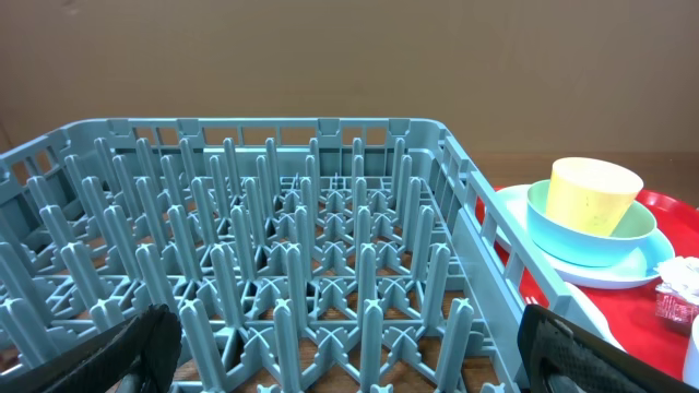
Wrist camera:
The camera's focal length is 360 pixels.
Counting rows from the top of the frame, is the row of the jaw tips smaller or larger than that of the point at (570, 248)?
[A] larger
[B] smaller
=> A
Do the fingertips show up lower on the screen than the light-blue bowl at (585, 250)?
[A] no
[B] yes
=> B
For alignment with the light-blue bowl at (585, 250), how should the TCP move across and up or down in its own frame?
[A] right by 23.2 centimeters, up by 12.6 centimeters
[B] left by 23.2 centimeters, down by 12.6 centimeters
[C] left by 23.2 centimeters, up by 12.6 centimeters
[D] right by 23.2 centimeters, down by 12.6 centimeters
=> D
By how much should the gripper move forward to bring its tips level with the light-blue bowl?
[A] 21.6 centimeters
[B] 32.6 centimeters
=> A
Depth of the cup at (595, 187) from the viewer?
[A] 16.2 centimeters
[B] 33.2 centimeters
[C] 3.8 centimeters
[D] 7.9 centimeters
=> B
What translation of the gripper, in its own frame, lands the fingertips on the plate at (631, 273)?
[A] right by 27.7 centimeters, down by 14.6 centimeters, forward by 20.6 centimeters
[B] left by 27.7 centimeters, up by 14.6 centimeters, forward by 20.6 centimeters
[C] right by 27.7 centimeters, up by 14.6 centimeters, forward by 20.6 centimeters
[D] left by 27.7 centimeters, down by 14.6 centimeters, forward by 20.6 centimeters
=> A
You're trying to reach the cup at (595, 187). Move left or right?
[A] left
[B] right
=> B
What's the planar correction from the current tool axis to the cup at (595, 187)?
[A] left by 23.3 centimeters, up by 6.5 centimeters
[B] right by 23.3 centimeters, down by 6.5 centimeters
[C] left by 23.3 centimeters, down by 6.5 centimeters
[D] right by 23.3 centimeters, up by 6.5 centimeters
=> B
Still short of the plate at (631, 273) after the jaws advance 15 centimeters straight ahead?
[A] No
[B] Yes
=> B
